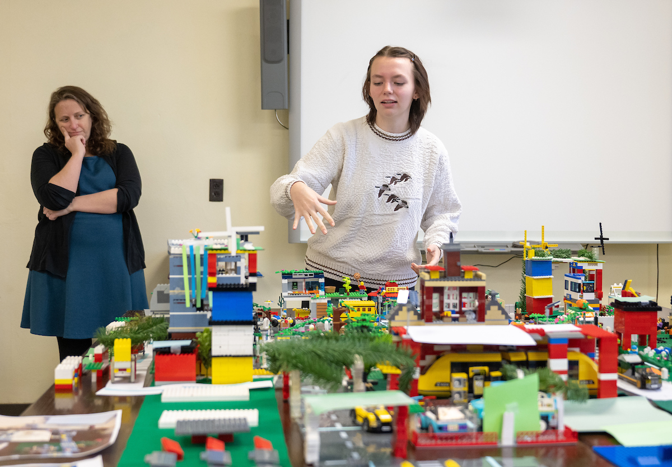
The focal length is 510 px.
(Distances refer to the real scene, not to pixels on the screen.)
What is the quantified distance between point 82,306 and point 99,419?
54.6 inches

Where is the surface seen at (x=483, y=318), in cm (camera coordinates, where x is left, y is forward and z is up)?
(-31, 108, -18)

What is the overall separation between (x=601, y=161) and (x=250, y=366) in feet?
8.78

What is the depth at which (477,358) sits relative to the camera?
992 mm

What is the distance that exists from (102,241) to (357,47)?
166 centimetres

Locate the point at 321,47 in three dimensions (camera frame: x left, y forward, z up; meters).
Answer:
(0.08, 2.82, 1.02)

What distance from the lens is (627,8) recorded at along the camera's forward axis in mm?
2963

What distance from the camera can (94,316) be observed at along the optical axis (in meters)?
2.16

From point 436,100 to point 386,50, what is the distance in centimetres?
120

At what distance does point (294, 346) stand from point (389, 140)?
108cm

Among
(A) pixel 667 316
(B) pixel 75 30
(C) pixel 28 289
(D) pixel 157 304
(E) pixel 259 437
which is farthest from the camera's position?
(B) pixel 75 30

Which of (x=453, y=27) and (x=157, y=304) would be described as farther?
(x=453, y=27)

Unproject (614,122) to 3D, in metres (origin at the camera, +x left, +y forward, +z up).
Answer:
(-1.62, 3.00, 0.65)

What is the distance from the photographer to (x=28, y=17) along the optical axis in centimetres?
276

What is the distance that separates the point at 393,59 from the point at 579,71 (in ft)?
5.79

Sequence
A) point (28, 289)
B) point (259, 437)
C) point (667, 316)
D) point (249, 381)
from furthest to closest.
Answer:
1. point (28, 289)
2. point (667, 316)
3. point (249, 381)
4. point (259, 437)

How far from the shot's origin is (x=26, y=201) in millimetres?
2812

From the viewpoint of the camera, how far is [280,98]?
110 inches

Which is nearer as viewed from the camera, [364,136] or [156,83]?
[364,136]

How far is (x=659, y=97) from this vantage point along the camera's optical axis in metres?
3.01

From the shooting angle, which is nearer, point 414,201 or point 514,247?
point 414,201

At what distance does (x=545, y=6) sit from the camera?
292 cm

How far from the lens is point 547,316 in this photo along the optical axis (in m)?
1.57
